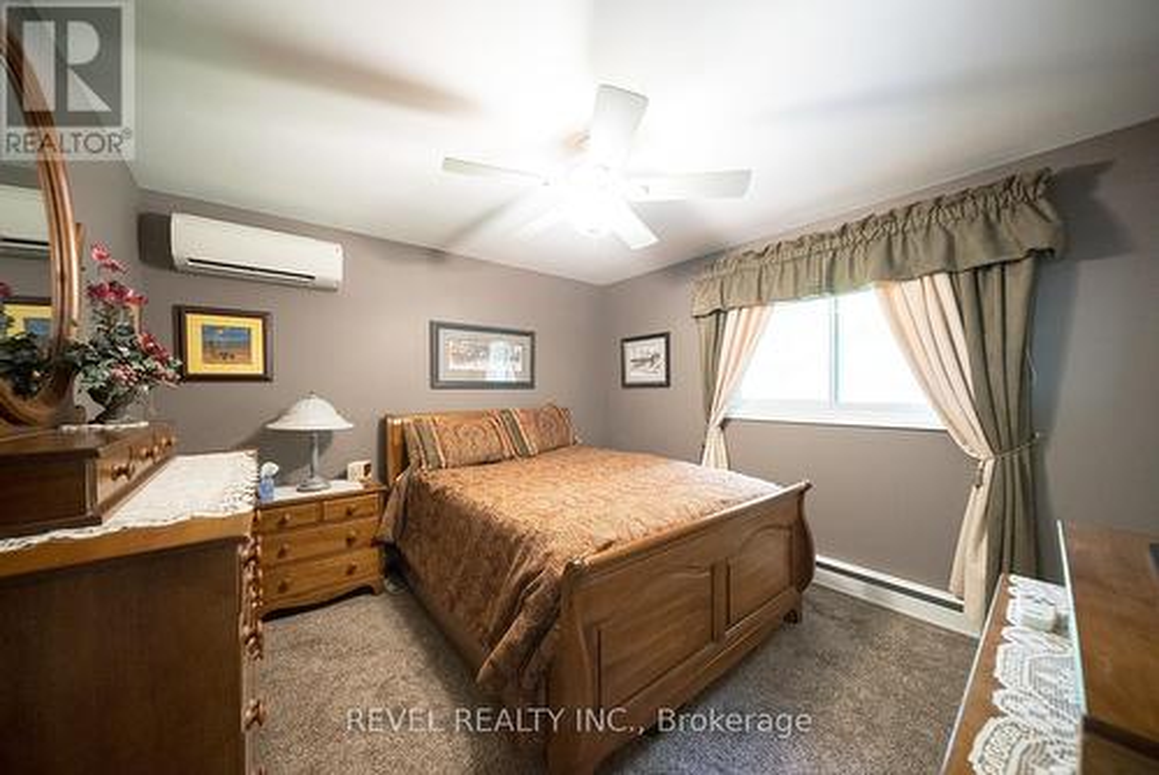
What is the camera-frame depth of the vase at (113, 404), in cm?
123.8
